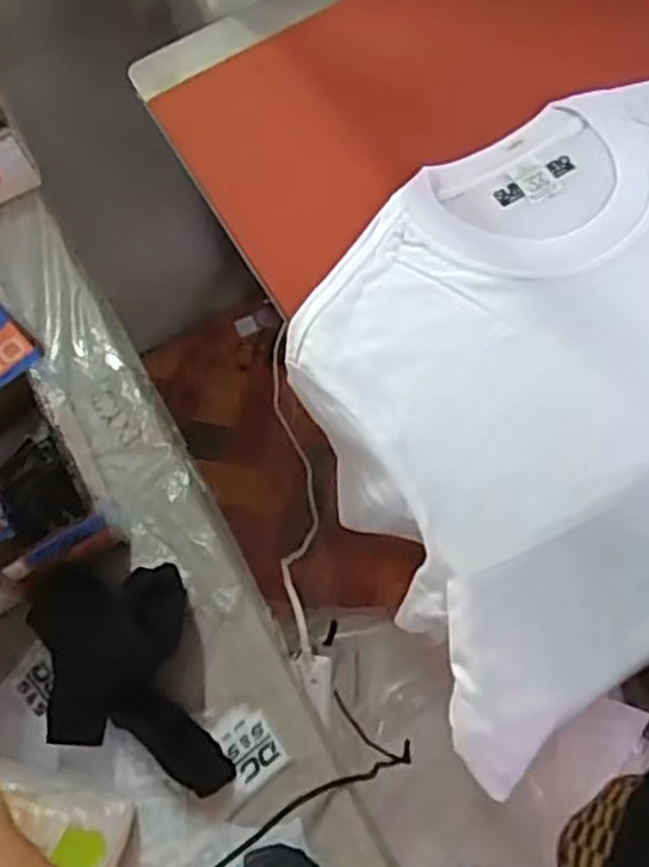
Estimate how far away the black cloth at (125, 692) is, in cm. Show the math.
Endpoints: (138, 568), (201, 799)
Physical size ≈ 16.4 cm
Size in pixels = √((201 − 138)² + (799 − 568)²) = 239 px
Focal length ≈ 780 px
Distance from the camera = focal length × physical size ÷ size in pixels = 780 × 16.4 ÷ 239 = 53.5 cm
